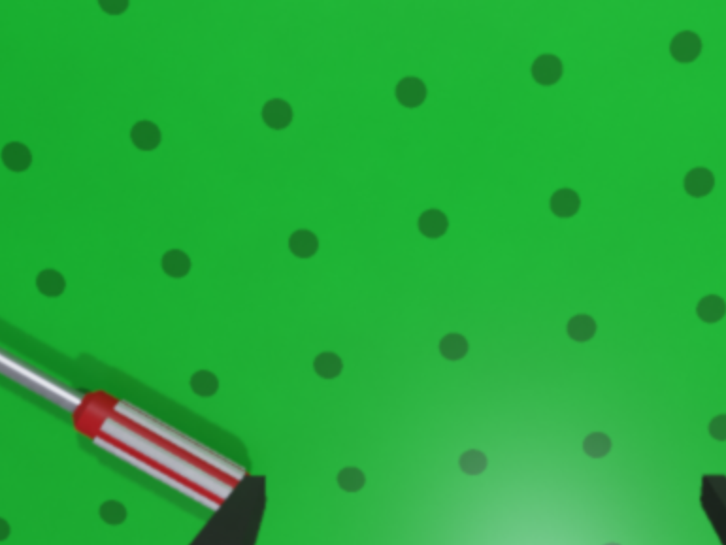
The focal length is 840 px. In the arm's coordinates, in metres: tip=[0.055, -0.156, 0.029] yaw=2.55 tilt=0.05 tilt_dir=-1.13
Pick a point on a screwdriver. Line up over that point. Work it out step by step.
Screwdriver: pixel (119, 427)
Going straight down, the gripper lands at: (467, 287)
Error right in the image ≈ -0.105 m
Error up in the image ≈ -0.041 m
Image right, in the arm's axes = (cos(yaw), sin(yaw)) = (cos(2.55), sin(2.55)) = (-0.830, 0.558)
Image up, in the arm's axes = (-sin(yaw), cos(yaw)) = (-0.558, -0.830)
Move = error right × image right + error up × image up = -0.105 × (-0.830, 0.558) + (-0.041) × (-0.558, -0.830) = (0.110, -0.025) m
Target = tip + move = (0.055, -0.156) + (0.110, -0.025) = (0.165, -0.181) m
Length of the move = √(0.110² + (-0.025)²) = 0.113 m
Lined up to begin with (within 0.02 m)? 0.113 ≥ 0.02, so no
